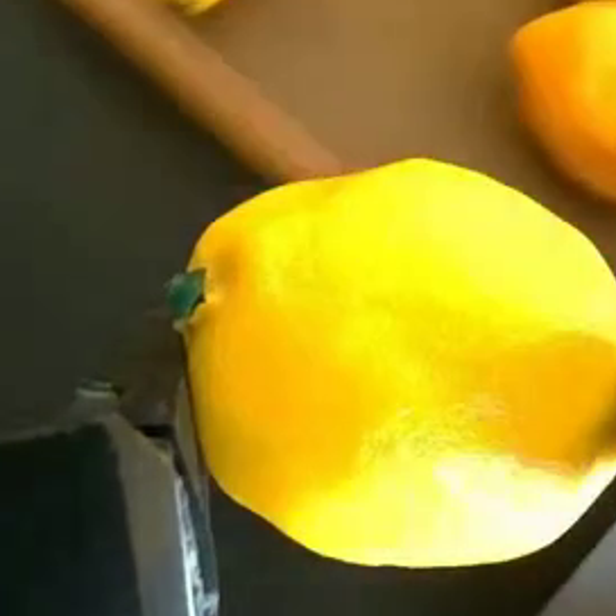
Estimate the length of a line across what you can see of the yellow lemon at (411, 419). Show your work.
True size ≈ 5.2 cm
Edge pixels: (411, 159), (411, 567)
Size in pixels = 567 - 159 = 408 px
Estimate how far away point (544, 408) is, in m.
0.086
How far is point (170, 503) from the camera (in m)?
0.062
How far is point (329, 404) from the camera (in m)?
0.083
